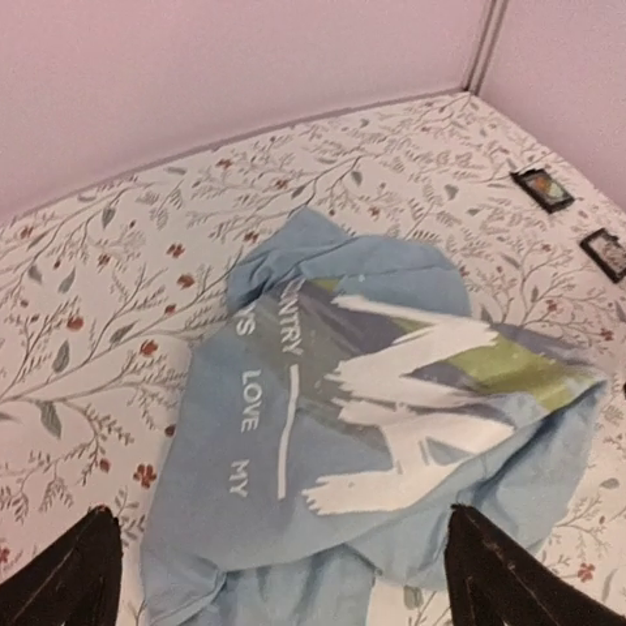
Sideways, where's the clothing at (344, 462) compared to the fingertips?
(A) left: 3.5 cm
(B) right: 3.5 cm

(B)

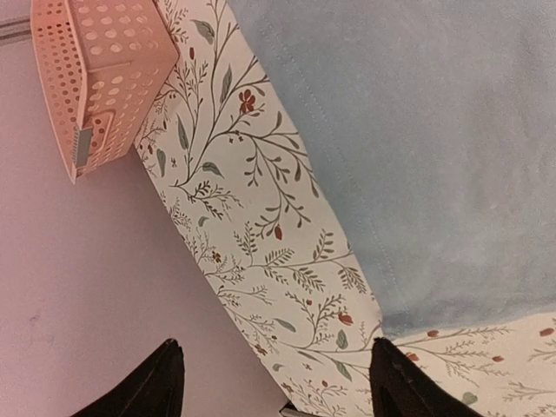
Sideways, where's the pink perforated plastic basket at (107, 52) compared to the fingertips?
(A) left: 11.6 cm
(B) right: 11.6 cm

(A)

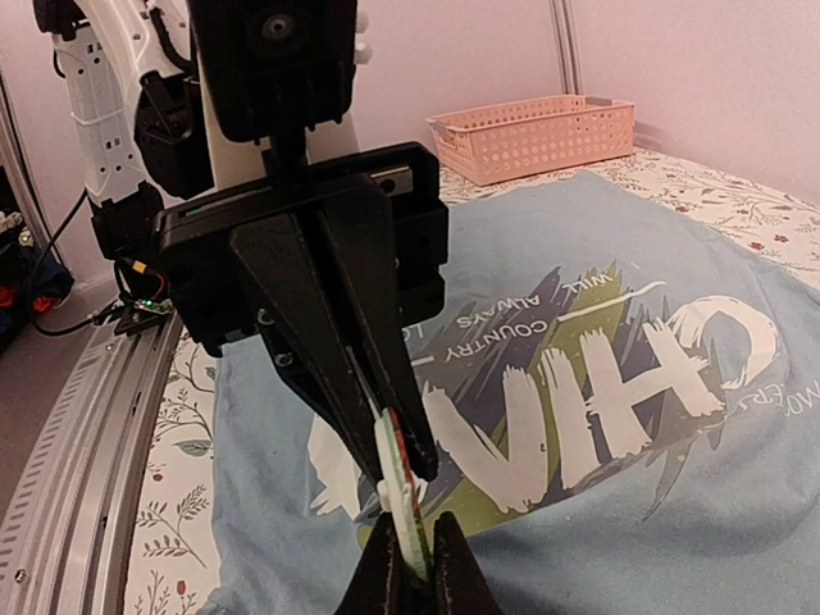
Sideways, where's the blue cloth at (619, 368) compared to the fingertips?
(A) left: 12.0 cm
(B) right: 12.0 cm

(B)

